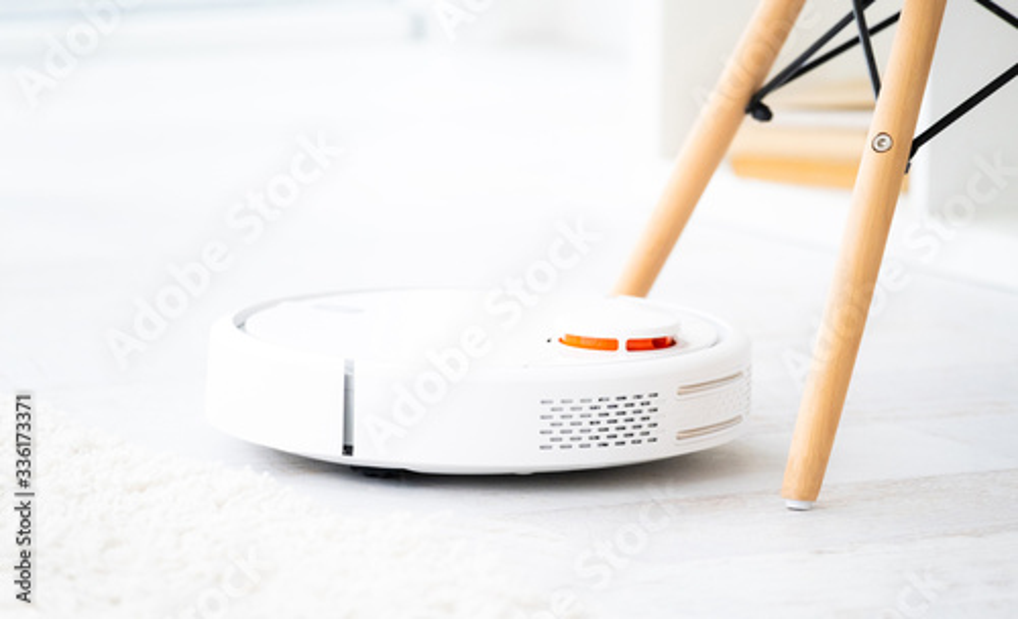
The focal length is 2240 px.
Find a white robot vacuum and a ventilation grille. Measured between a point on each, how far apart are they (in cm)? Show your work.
White robot vacuum: at (477, 379), depth ≈ 140.2 cm
Ventilation grille: at (599, 422), depth ≈ 141.4 cm
Offset across the image ≈ 8.2 cm
Depth offset = 141.4 − 140.2 = 1.2 cm
Straight-line distance = √(offset across the image² + depth offset²) = √(8.2² + 1.2²) = 8.3 cm
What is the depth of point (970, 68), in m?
2.04
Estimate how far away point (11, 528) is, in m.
1.30
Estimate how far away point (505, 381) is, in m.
1.40
